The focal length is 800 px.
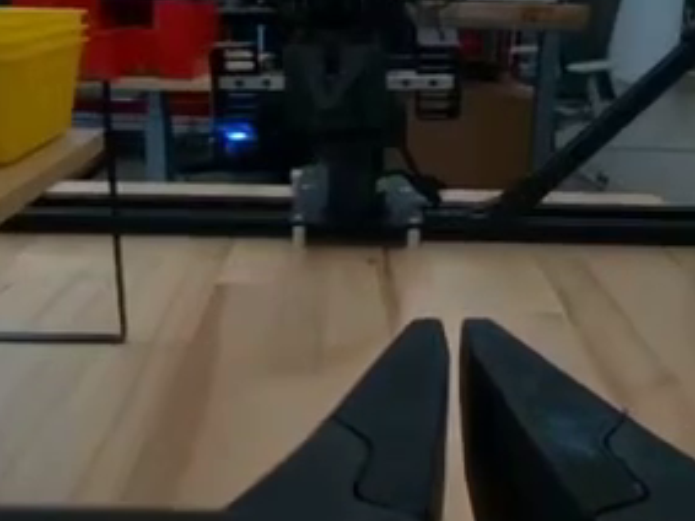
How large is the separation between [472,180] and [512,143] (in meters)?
0.174

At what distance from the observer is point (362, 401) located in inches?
3.08

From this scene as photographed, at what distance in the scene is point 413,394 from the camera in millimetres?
81

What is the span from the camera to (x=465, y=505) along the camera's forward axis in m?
0.384

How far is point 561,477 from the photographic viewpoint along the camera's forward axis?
0.066 meters

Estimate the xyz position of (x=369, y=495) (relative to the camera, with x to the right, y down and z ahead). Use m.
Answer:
(0.002, 0.018, 0.061)

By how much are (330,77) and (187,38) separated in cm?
186.0

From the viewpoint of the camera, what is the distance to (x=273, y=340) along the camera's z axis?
556 mm

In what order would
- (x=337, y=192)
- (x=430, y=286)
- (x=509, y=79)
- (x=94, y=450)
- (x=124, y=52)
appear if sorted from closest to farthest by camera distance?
(x=94, y=450) < (x=430, y=286) < (x=337, y=192) < (x=124, y=52) < (x=509, y=79)

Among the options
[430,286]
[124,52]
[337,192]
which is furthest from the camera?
[124,52]

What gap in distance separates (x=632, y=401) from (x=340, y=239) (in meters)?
0.354

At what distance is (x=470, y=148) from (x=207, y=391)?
2169 mm

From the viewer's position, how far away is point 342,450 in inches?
2.74

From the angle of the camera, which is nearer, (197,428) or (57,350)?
(197,428)

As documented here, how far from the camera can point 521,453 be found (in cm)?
7.7

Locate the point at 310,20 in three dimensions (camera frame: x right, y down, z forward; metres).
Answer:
(-0.027, -0.177, 0.583)

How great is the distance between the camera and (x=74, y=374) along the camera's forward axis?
1.669ft

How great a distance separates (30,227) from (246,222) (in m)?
0.207

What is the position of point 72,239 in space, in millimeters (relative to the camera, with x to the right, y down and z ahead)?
(-255, -20, 755)

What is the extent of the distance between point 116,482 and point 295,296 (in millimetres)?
256

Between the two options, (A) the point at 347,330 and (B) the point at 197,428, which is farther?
(A) the point at 347,330

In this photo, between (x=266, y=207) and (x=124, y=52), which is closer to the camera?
(x=266, y=207)

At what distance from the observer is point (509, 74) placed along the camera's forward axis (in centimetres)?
280.8
